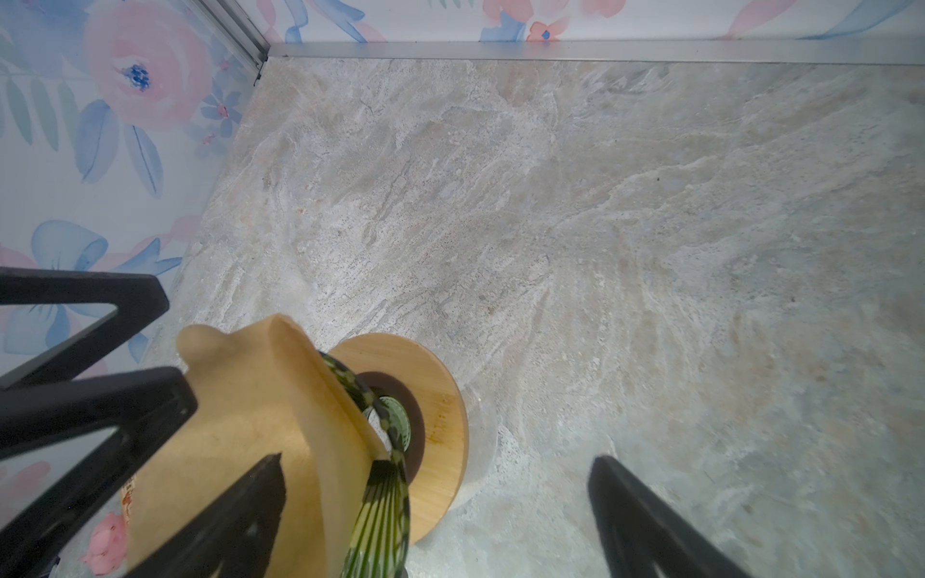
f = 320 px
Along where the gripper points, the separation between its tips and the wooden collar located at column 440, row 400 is 6.0 cm.
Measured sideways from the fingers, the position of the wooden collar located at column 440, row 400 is 0.3 cm to the right.
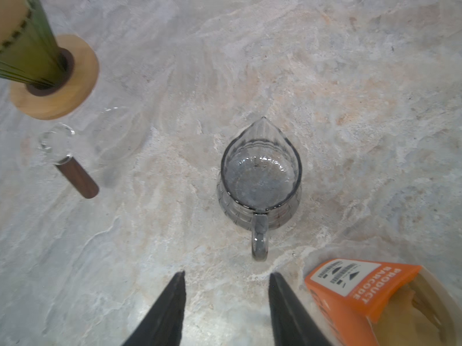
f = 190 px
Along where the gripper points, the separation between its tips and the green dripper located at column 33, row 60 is 13.7 cm.
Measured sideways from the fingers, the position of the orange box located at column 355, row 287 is 10.5 cm to the right.
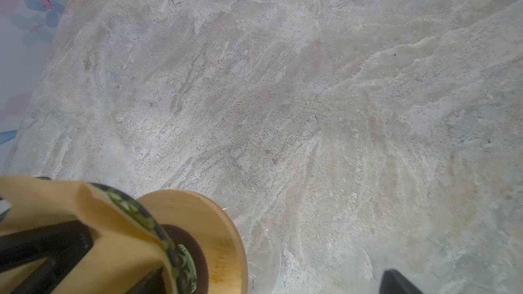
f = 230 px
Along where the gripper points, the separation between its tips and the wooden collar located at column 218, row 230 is 4.0 cm.
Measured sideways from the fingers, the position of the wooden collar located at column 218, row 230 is 3.1 cm to the left.
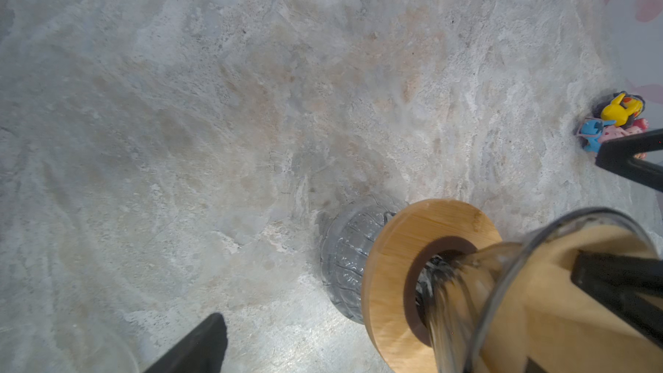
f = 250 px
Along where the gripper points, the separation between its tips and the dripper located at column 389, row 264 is 3.8 cm.
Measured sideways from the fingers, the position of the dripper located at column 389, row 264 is 2.4 cm to the right.
